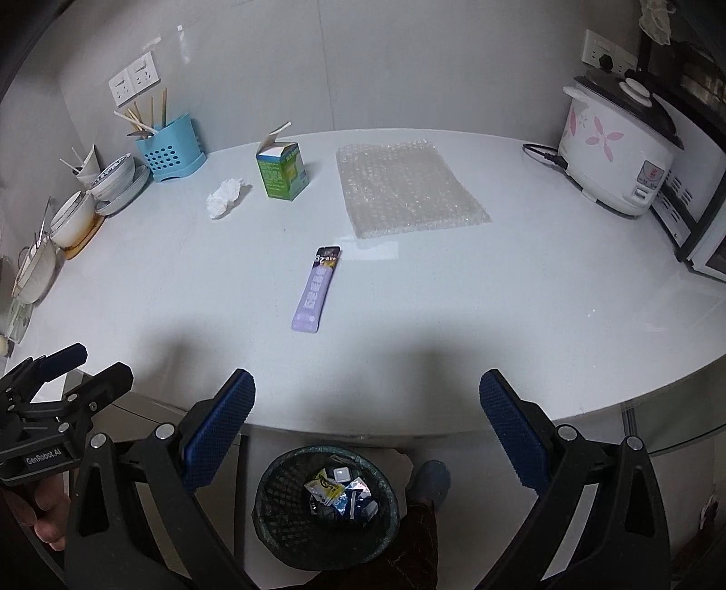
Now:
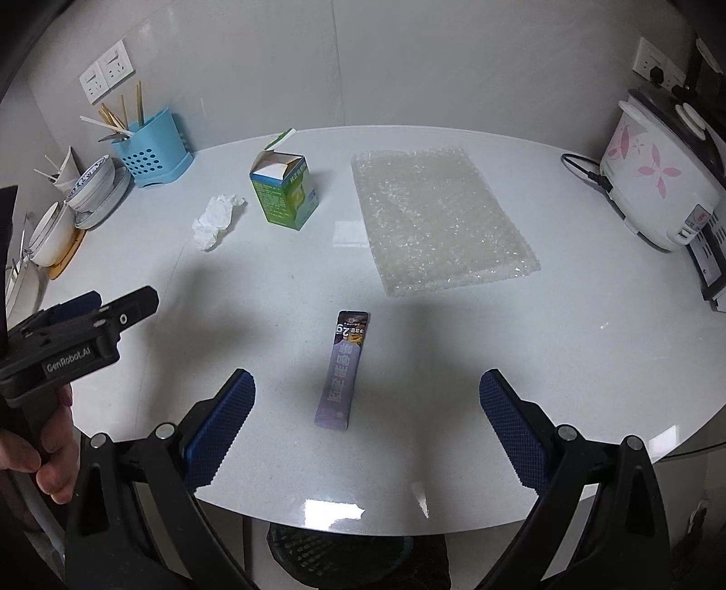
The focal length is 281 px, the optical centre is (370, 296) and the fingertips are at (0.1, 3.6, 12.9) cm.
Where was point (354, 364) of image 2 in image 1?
[326, 281]
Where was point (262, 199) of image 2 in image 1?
[264, 175]
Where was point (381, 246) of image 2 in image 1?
[354, 206]
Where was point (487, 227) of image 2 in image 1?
[443, 192]
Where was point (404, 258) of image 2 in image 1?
[372, 212]
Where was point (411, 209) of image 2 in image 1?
[381, 182]
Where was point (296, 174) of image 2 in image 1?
[291, 155]
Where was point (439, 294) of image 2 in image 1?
[399, 237]
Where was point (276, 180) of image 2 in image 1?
[275, 158]
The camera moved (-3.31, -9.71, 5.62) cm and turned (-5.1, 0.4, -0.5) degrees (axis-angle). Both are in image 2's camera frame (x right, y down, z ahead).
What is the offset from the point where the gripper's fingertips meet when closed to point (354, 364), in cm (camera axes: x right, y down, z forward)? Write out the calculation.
In image 1: (326, 281)
Lens distortion: small
With the camera's turn undone = (326, 281) rotated by (5.1, -0.4, 0.5) degrees = (324, 255)
Parallax in y = 255 − 364 = -109 px
Pixels from centre = 255 − 296 = -41 px
Depth = (focal length × move down − pixels from centre × move ahead) ÷ parallax = (281 × (-9.71) − (-41) × 5.62) ÷ (-109) = (-2728.51 − (-230.42)) ÷ (-109) = -2498.09 ÷ (-109) = 22.9 cm
Right of the camera ≈ -1.3 cm
Down from the camera ≈ 5.7 cm
Offset = (right, down, depth) − fingertips = (-1.3, 5.7, 22.9) − (0.1, 3.6, 12.9) = (-1.4, 2.1, 10.0) cm
Between the fingers? no
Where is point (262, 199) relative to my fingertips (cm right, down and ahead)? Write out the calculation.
In image 1: (264, 175)
Lens distortion: too large to triangulate
Estimated depth ≈ 28.1 cm
Right of the camera ≈ -12.0 cm
Down from the camera ≈ -10.7 cm
Offset = (right, down, depth) − fingertips = (-12.0, -10.7, 28.1) − (0.1, 3.6, 12.9) = (-12.1, -14.3, 15.2) cm
Between the fingers? no
